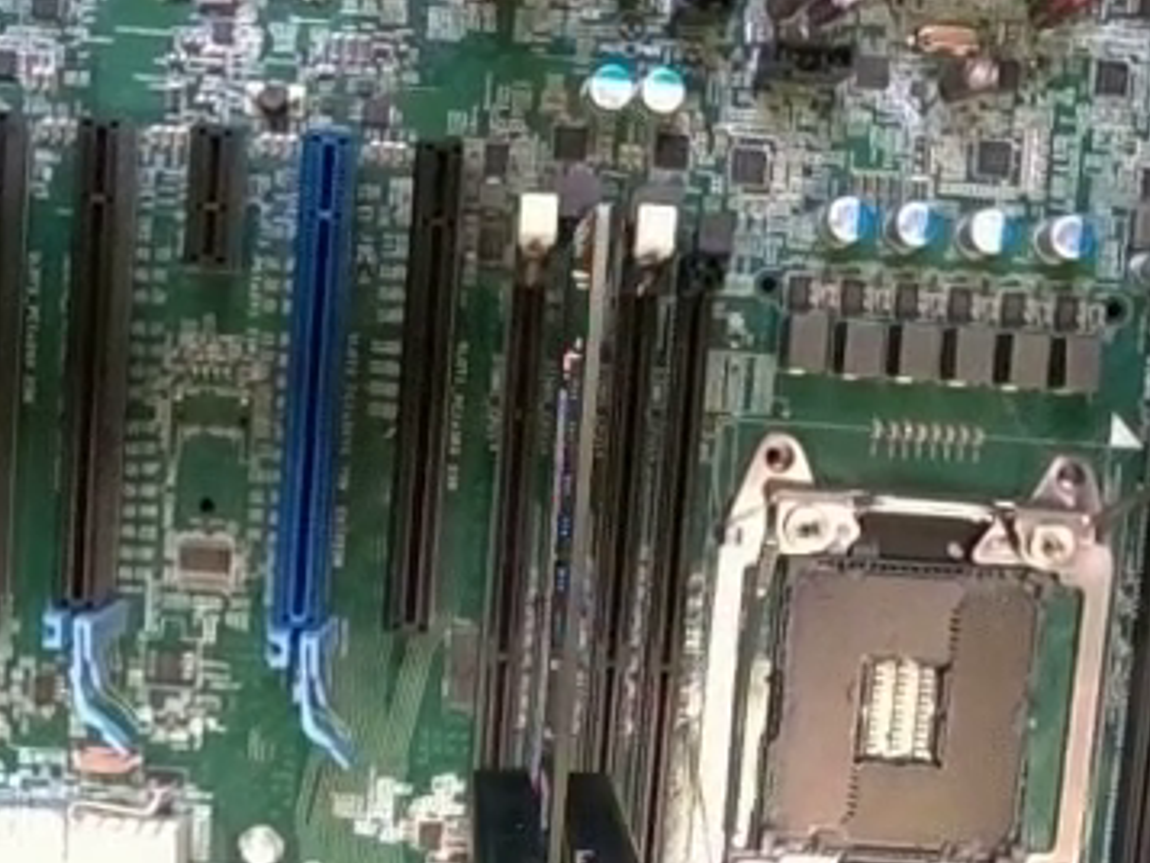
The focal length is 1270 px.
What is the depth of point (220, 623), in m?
0.243
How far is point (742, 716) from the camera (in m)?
0.243
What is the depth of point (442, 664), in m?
0.244
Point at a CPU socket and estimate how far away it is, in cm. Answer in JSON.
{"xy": [916, 710], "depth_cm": 24.3}
